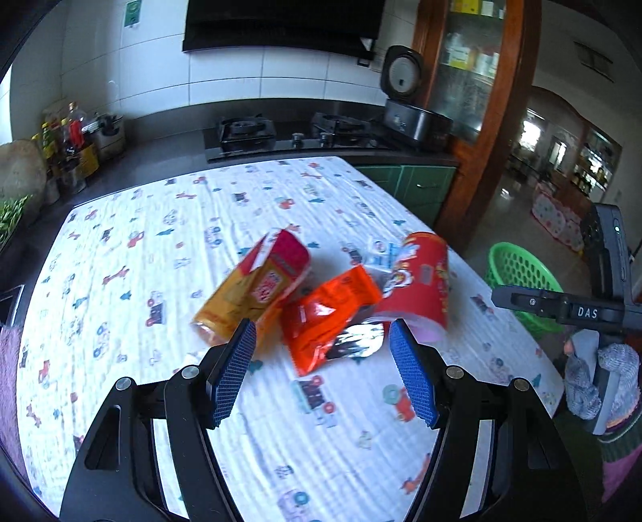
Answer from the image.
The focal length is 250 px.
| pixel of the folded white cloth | Can't see any folded white cloth. |
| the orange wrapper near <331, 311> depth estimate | 24 cm. |
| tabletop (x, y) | <161, 225> |
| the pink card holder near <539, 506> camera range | Pink card holder not visible. |
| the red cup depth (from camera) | 22 cm. |
